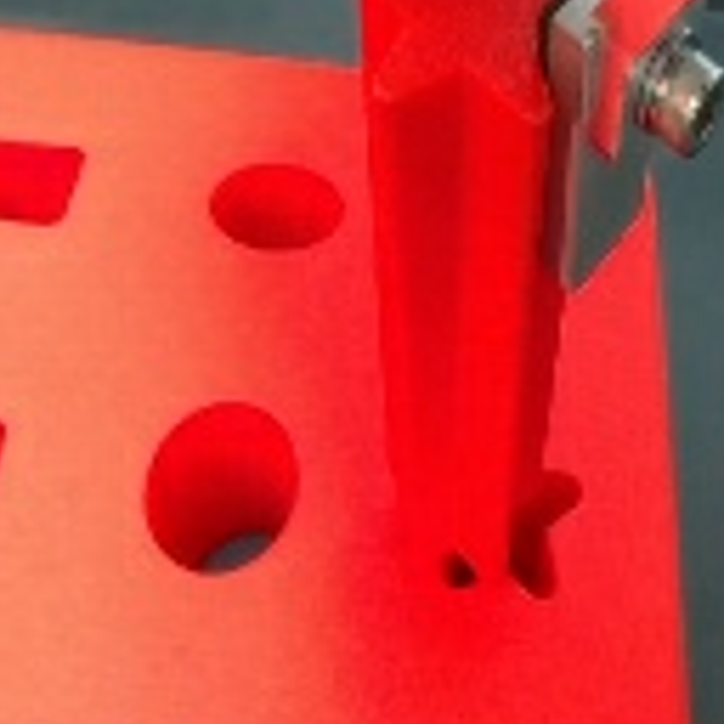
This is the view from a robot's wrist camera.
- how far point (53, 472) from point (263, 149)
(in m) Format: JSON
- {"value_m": 0.093}
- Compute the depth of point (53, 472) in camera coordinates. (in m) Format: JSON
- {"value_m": 0.218}
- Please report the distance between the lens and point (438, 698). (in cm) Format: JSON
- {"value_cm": 18.8}
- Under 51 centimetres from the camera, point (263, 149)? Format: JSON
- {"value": true}
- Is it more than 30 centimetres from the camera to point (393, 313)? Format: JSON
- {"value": false}
